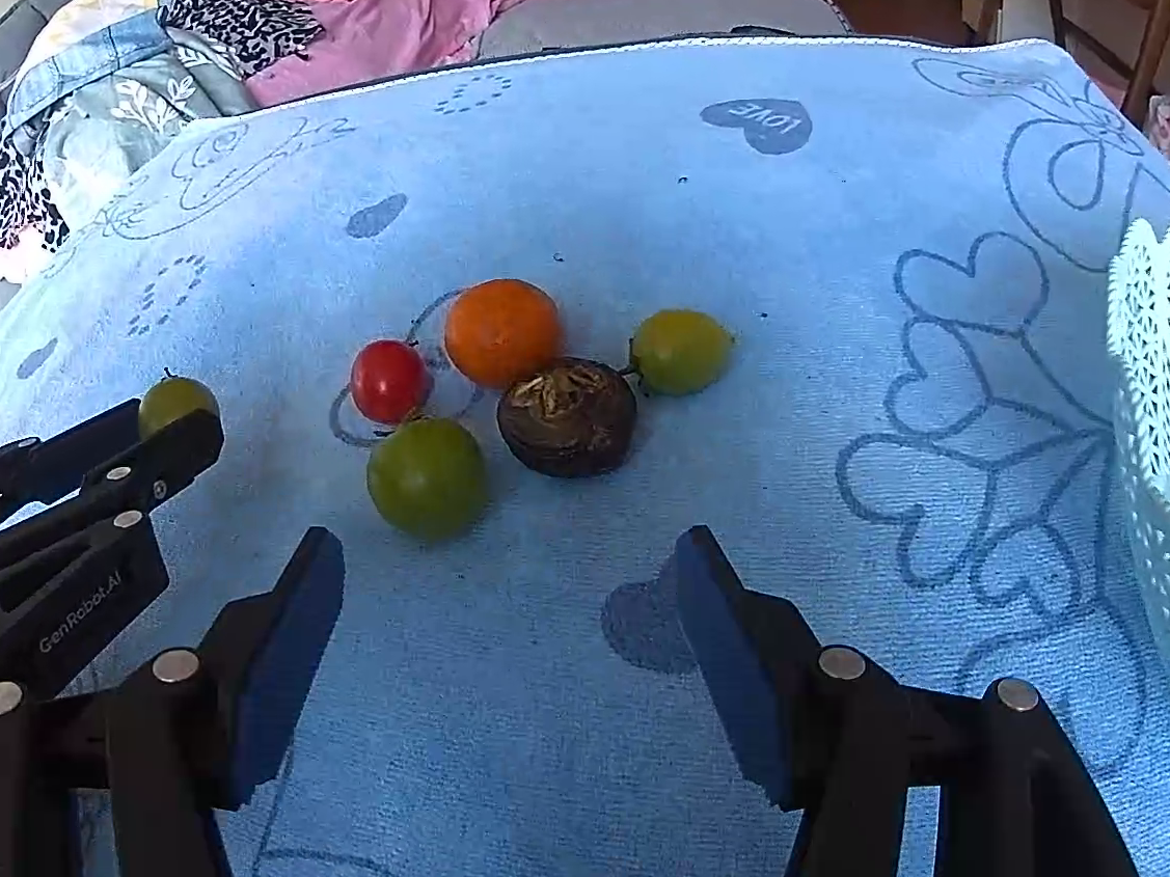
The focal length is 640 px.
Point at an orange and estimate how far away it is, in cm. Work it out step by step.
Position in the image: (500, 323)
Opposite edges: (450, 356), (555, 304)
Size in the image = √((555 - 450)² + (356 - 304)²) = 117 px
Actual size ≈ 3.9 cm
Distance = focal length · actual size / size in the image = 640 · 3.9 / 117 = 21.3 cm
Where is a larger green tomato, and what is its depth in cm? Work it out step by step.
Position in the image: (426, 473)
Opposite edges: (405, 423), (450, 536)
Size in the image = √((450 - 405)² + (536 - 423)²) = 122 px
Actual size ≈ 3.4 cm
Distance = focal length · actual size / size in the image = 640 · 3.4 / 122 = 17.8 cm
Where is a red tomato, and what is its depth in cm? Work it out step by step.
Position in the image: (391, 379)
Opposite edges: (350, 381), (429, 381)
Size in the image = 429 - 350 = 79 px
Actual size ≈ 2.7 cm
Distance = focal length · actual size / size in the image = 640 · 2.7 / 79 = 21.9 cm
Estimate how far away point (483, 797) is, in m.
0.131
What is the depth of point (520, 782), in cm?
13.2
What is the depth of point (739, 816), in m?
0.113
